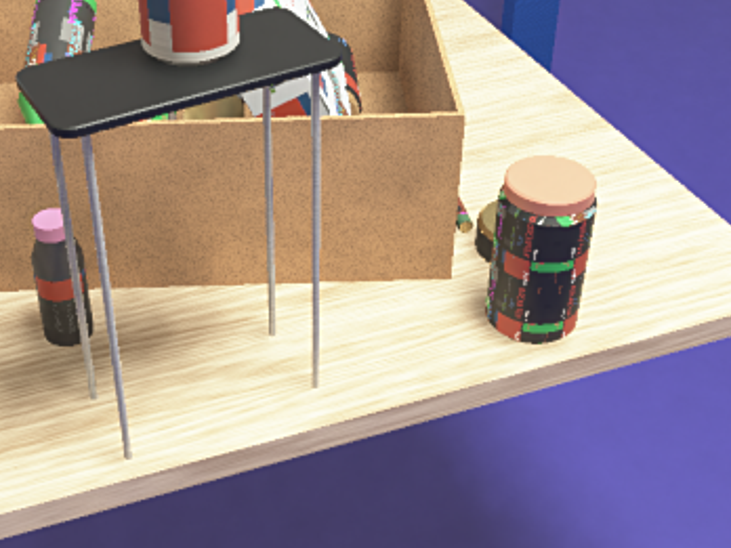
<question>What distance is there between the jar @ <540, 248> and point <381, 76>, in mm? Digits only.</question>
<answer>497</answer>
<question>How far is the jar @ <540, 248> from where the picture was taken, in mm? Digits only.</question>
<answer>938</answer>
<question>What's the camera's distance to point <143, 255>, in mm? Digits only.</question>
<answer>1027</answer>
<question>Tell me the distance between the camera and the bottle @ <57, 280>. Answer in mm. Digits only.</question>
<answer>939</answer>
